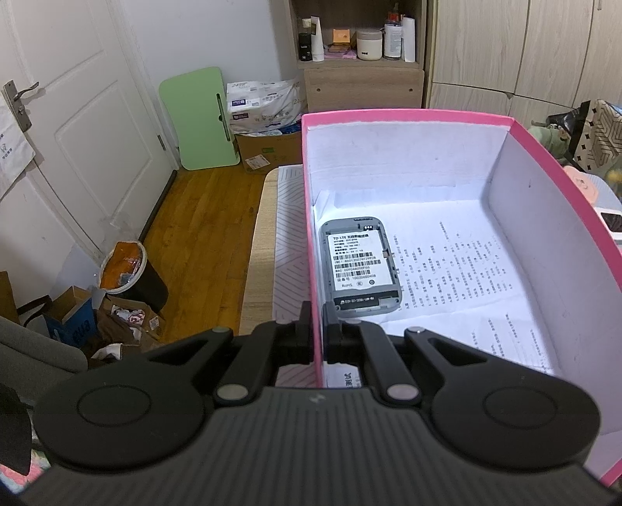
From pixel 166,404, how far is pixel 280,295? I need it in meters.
Pixel 280,295 lies at a distance from pixel 166,404 of about 0.186 meters.
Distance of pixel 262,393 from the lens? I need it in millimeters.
Pixel 262,393 is at a depth of 61 millimeters.
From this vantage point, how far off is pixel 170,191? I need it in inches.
Pixel 170,191 appears at a camera distance of 58.4 inches.
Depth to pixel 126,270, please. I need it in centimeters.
The depth of pixel 126,270 is 85.4 centimeters.
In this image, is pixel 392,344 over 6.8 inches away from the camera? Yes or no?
No
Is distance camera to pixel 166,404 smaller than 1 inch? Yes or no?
No
